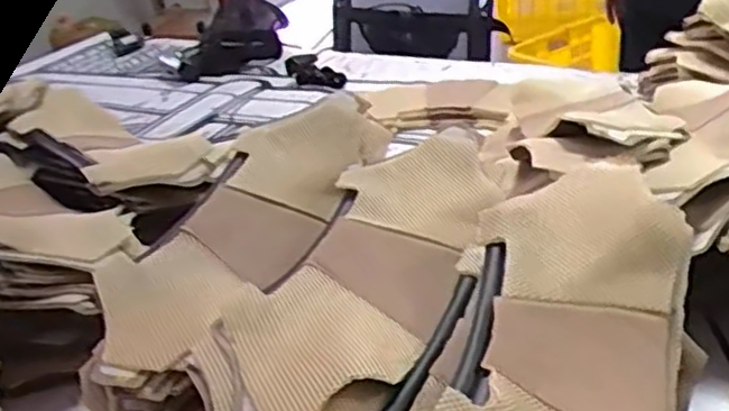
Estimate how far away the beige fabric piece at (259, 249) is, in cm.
69.6
